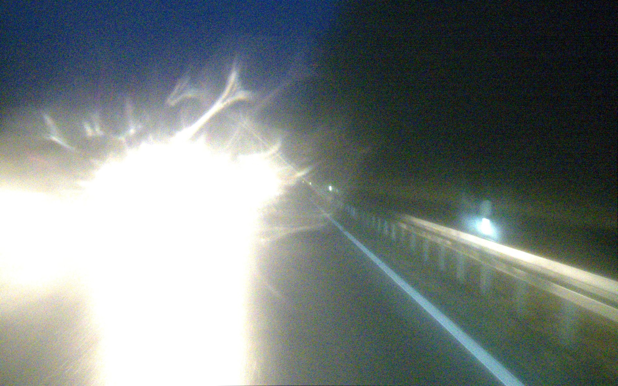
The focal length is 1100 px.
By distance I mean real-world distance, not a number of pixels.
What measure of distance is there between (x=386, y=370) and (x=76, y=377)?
2393 millimetres

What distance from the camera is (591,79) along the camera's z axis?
24.2 meters

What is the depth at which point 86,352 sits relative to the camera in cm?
925

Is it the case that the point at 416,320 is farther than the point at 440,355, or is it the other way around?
the point at 416,320

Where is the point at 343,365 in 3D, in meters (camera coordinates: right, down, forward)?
(0.29, 1.40, 8.77)

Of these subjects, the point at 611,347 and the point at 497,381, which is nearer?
the point at 497,381

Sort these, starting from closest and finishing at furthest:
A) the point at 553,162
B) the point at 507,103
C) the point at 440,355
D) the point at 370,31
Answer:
the point at 440,355 < the point at 553,162 < the point at 507,103 < the point at 370,31

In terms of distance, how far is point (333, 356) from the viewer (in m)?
9.32

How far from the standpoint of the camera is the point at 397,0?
123ft

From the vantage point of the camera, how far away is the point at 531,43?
1253 inches

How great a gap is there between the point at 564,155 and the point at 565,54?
9.91 ft

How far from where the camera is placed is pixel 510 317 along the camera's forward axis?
1176 cm

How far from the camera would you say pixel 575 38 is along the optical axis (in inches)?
984

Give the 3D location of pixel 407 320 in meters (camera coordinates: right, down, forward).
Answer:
(1.07, 1.38, 11.71)

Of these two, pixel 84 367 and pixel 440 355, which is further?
pixel 440 355

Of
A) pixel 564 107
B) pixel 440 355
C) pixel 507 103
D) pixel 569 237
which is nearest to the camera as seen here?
pixel 440 355

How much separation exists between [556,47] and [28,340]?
1864 centimetres

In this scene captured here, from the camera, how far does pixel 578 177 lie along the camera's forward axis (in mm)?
20229

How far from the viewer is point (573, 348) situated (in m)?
9.66

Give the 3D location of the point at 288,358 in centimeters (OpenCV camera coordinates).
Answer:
(-16, 142, 932)

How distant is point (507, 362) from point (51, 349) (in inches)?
152

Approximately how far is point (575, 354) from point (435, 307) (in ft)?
10.6

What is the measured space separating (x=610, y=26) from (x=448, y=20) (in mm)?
11128
